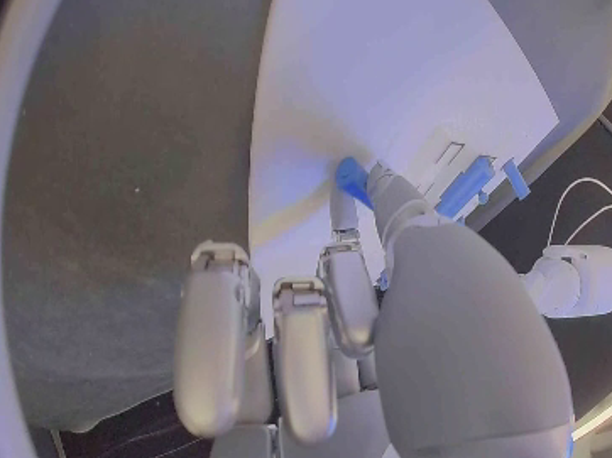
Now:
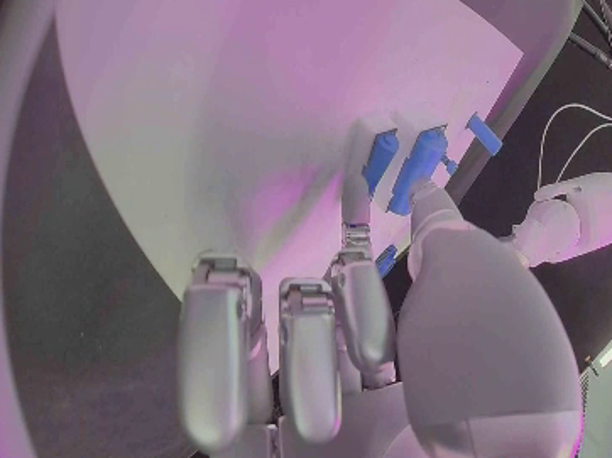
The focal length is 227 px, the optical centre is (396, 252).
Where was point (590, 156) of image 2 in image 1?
[599, 230]
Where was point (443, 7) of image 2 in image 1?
[518, 66]
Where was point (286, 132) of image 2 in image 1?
[397, 109]
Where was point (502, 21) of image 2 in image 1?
[552, 88]
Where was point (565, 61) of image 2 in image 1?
[591, 139]
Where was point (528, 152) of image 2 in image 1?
[542, 212]
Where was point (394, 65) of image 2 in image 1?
[476, 95]
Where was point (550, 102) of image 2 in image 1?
[571, 171]
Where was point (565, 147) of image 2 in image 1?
[577, 216]
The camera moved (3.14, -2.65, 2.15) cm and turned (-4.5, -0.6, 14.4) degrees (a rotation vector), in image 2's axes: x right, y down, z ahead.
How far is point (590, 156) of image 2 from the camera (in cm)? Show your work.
Match in image 1: (599, 230)
Lens distortion: too large to triangulate
Depth by eye ≈ 54.2 cm
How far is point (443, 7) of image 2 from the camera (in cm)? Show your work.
Match in image 1: (518, 66)
Lens distortion: too large to triangulate
Depth by eye ≈ 9.5 cm
